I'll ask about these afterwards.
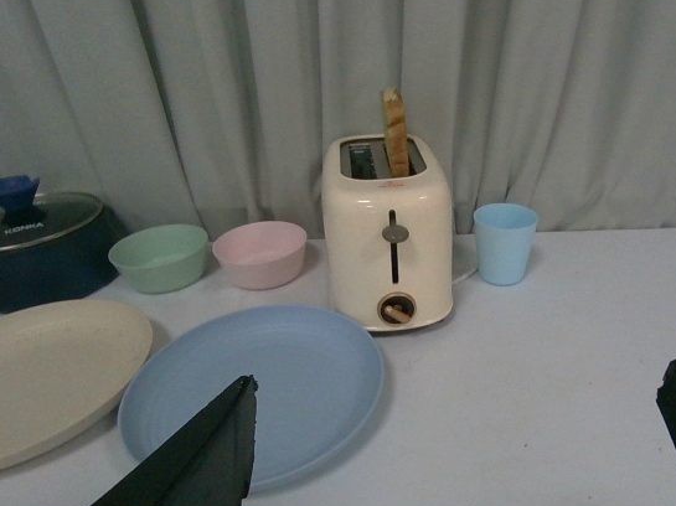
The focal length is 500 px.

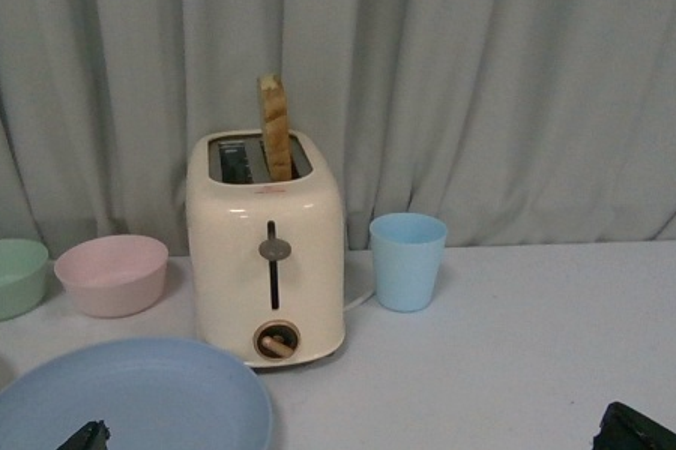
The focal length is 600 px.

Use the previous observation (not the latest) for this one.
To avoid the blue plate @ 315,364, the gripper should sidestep right.
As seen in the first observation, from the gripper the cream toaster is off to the left.
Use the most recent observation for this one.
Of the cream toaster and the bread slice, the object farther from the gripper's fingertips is the bread slice.
